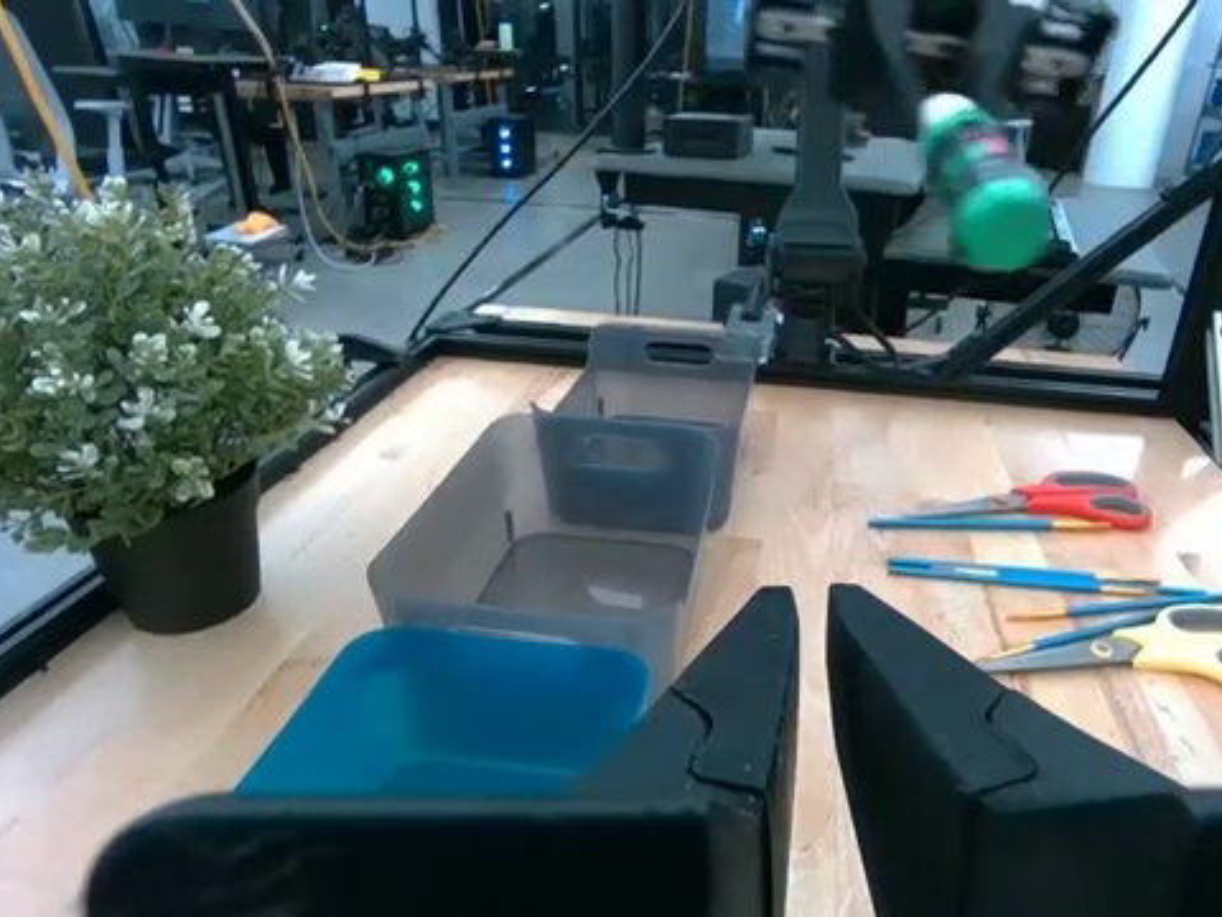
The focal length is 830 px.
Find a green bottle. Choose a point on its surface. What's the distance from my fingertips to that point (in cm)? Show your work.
Where the fingertips would meet: pixel (806, 611), depth ≈ 11.0 cm
Green bottle: pixel (986, 187), depth ≈ 30.0 cm
Ahead = object depth − fingertip depth = 30.0 − 11.0 = 19.0 cm
Right of the fingertips ≈ 8.4 cm
Down from the fingertips ≈ -12.1 cm
Total distance = √(ahead² + right² + down²) = √(19.0² + 8.4² + (-12.1)²) = 24.0 cm
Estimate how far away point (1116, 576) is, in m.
0.53
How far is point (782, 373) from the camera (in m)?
0.80
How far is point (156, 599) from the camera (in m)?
0.42
